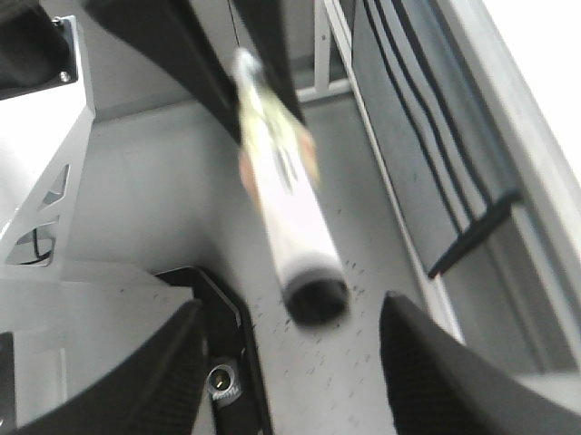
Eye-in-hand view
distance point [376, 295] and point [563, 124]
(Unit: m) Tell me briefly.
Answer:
Straight-line distance, point [376, 295] to point [563, 124]: 0.823 m.
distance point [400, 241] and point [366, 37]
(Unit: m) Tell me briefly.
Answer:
Straight-line distance, point [400, 241] to point [366, 37]: 0.581 m.
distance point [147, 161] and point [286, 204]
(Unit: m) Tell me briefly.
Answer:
Straight-line distance, point [147, 161] to point [286, 204]: 1.171 m.
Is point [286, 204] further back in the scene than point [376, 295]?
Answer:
No.
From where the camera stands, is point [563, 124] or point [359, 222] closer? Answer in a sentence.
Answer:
Out of point [563, 124] and point [359, 222], closest to the camera is point [563, 124].
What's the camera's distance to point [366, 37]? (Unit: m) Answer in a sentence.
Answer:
The camera's distance to point [366, 37] comes out to 0.632 m.
